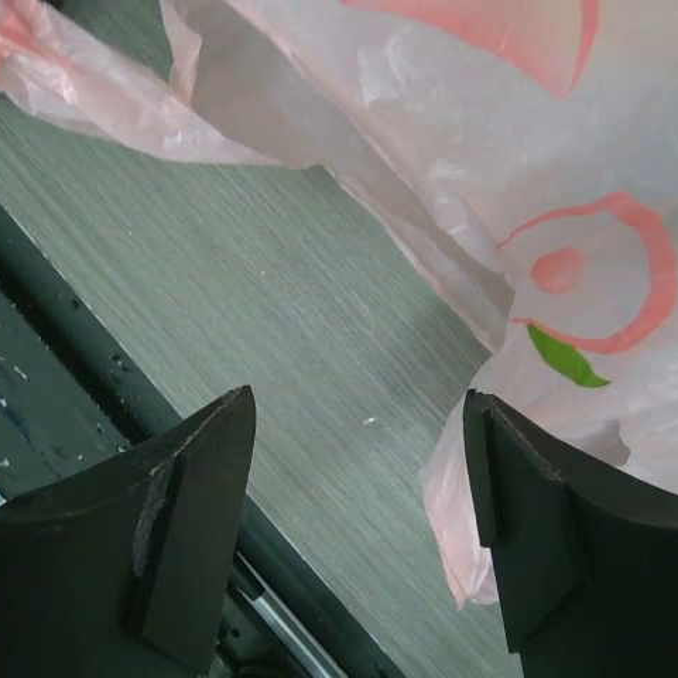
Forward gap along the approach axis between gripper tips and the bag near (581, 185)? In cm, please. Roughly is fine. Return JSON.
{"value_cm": 7}
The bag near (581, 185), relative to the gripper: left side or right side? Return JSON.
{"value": "right"}
